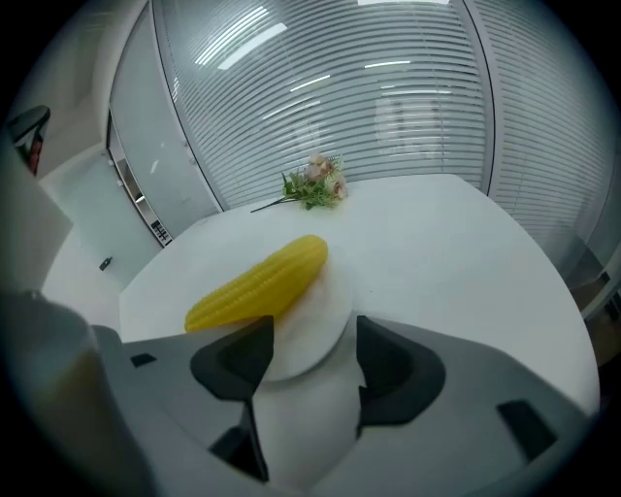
Operator: Seen from the camera, which is farther off, the spot at pixel (x=249, y=139) or the plate at (x=315, y=312)?
Robot: spot at pixel (x=249, y=139)
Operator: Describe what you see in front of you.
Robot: My gripper is reaching over a white table with a yellow ear of corn and a round white plate on it. A bunch of pale pink flowers with green leaves lies toward the back of the table. Behind it are glass panels with closed horizontal blinds.
Operator: Which of the two, the spot at pixel (x=312, y=266) or the spot at pixel (x=219, y=214), is further from the camera?
Robot: spot at pixel (x=219, y=214)
Operator: distance camera the spot at pixel (x=394, y=289)
(in cm) Leave out the unit.
Robot: 11.9
Operator: Estimate how far from the lens the spot at pixel (x=301, y=354) is. (in cm) Leave out the unit.
Robot: 9.5
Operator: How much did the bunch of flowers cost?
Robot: I can't tell from the photo.
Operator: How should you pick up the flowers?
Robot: Gently by the stem, without crushing the petals.
